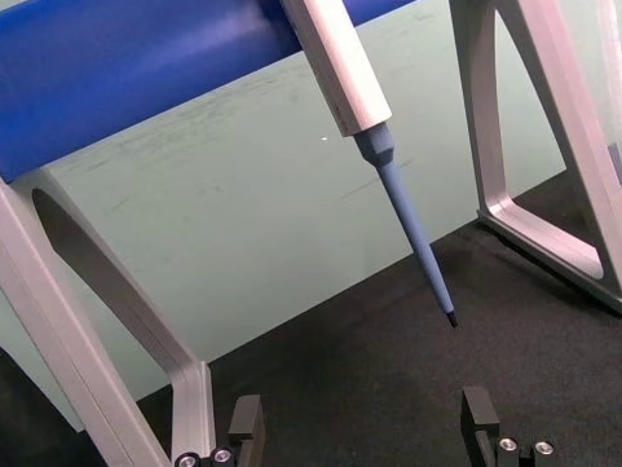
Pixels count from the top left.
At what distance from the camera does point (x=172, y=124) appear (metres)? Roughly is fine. The camera is 0.64 m from point (x=172, y=124).
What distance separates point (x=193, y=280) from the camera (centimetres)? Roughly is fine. Looks like 72 cm.
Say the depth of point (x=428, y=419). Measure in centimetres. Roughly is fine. 29 cm or so.
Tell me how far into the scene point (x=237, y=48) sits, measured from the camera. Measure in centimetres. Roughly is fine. Looks like 24 cm.
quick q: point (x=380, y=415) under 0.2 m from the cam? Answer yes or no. No.
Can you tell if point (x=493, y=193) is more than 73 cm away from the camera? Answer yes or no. No.
